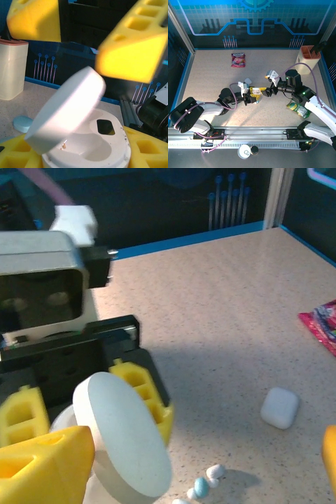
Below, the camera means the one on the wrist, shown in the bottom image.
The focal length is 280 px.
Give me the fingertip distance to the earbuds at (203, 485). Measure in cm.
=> approximately 26.0 cm
